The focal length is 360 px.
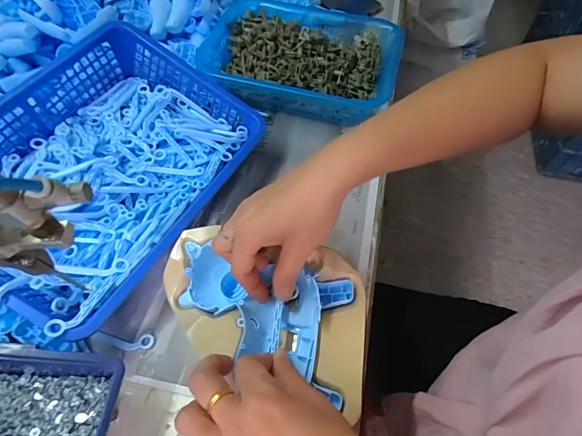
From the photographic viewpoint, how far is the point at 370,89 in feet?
1.61

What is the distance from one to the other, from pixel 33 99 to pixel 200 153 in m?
0.17

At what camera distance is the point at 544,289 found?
1.07 meters

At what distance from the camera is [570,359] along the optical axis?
19.1cm

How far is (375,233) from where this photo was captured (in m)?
0.40

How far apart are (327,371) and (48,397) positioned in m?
0.22

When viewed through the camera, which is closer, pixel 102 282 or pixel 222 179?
pixel 102 282

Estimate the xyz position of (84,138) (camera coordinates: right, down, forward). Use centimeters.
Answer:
(-22.3, -8.6, 39.6)

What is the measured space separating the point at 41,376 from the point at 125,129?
0.823ft

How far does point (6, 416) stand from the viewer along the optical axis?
285 millimetres

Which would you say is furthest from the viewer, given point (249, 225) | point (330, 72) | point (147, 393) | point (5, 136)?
point (330, 72)

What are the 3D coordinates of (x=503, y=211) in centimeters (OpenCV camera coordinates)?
(73.3, -2.2, 121.1)

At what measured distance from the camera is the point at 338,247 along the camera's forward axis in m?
0.40

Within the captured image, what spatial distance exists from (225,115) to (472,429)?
414mm

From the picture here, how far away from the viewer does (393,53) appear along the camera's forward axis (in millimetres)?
496

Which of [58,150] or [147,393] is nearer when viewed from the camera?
[147,393]

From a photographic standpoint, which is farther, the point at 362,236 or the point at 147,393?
the point at 362,236

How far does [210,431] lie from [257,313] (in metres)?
0.11

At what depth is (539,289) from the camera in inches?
42.38

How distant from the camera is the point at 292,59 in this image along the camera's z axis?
0.52 m

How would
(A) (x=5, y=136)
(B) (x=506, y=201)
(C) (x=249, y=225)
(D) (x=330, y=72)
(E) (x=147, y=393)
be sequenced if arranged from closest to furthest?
(C) (x=249, y=225), (E) (x=147, y=393), (A) (x=5, y=136), (D) (x=330, y=72), (B) (x=506, y=201)

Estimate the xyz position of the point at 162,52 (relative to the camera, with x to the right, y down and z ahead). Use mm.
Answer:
(-148, -191, 419)

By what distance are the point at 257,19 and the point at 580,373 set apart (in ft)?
1.77
